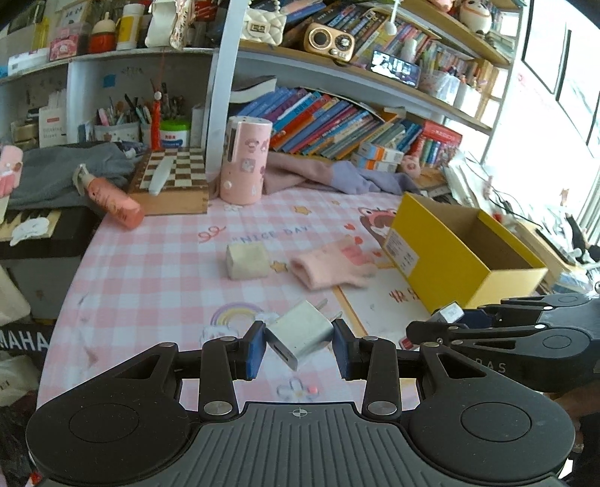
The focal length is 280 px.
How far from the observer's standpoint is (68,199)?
0.354m

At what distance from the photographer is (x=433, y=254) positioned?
14.95 inches

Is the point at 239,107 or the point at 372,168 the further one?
the point at 372,168

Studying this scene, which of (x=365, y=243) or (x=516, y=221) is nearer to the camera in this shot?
(x=365, y=243)

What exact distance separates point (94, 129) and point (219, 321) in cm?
71.9

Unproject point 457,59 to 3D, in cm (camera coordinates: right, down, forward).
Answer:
(54.2, -69.3, 67.6)

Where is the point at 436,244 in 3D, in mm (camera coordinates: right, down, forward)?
(196, -20, 373)

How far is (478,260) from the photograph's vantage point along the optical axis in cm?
30.0

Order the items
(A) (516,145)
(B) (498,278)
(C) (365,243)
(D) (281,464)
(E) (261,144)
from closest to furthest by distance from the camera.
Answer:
(D) (281,464)
(B) (498,278)
(E) (261,144)
(C) (365,243)
(A) (516,145)

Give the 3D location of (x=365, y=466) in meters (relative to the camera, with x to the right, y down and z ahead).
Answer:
(0.012, 0.040, 0.042)

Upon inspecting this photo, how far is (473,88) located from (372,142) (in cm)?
40.4

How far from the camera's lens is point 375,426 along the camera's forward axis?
0.054 meters

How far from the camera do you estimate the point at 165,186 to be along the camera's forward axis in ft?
1.399

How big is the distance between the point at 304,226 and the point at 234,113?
0.391m

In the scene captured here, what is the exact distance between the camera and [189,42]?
490 millimetres

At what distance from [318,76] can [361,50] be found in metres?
0.186

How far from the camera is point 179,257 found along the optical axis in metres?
0.363

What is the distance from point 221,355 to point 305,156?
0.752 m

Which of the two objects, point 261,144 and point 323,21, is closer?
point 261,144

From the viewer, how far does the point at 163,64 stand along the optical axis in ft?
2.058

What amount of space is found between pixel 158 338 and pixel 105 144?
470 mm

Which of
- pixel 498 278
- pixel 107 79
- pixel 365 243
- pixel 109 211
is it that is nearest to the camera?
pixel 498 278

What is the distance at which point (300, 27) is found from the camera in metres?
0.517
